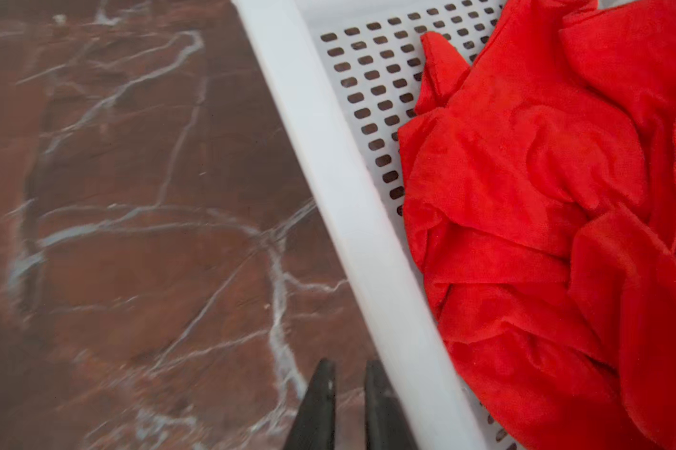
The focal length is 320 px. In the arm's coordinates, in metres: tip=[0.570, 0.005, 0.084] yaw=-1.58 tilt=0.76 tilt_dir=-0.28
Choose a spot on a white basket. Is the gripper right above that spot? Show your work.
White basket: at (341, 176)
Going straight down, the gripper lands at: (309, 336)
Gap right in the image ≈ -0.006 m (measured in the arm's xy plane; from this camera angle, the point appears right of the landing spot)
Gap up in the image ≈ 0.049 m
Image right, in the arm's axes = (cos(yaw), sin(yaw)) = (cos(-1.58), sin(-1.58)) = (-0.009, -1.000)
Image up, in the arm's axes = (-sin(yaw), cos(yaw)) = (1.000, -0.009)
Move = gap right × image right + gap up × image up = -0.006 × (-0.009, -1.000) + 0.049 × (1.000, -0.009) = (0.049, 0.006) m
Goal = tip + move = (0.570, 0.005) + (0.049, 0.006) = (0.619, 0.011) m
Distance to move = √(0.049² + 0.006²) = 0.049 m
Lined up (within 0.02 m)? 0.049 ≥ 0.02, so no
